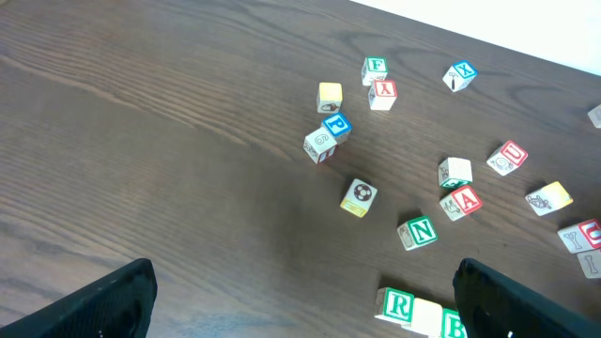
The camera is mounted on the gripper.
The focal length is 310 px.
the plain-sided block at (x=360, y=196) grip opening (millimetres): 29
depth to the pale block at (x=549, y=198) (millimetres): 377
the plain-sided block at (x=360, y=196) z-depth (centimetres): 35.4
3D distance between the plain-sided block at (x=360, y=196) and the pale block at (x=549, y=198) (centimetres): 24.4
